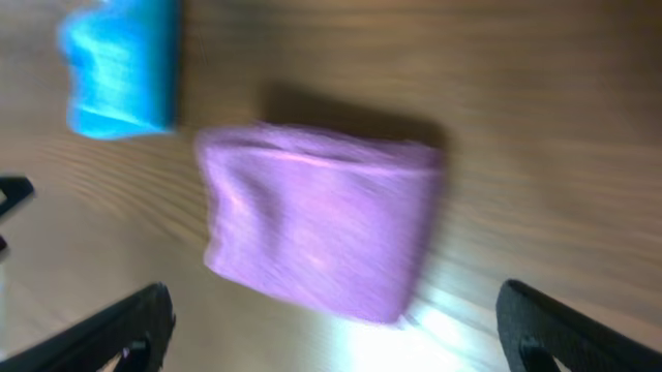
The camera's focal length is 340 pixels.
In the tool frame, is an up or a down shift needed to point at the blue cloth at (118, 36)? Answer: up
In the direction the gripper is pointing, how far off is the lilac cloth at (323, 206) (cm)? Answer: 10.2 centimetres
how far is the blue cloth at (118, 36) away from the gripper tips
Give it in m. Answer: 0.347 metres
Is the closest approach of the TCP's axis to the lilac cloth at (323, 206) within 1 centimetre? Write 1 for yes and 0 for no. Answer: 0
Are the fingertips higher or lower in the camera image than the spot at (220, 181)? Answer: lower
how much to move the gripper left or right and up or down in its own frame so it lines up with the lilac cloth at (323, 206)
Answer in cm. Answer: left 0.3 centimetres; down 2.2 centimetres
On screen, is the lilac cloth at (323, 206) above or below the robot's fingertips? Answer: above
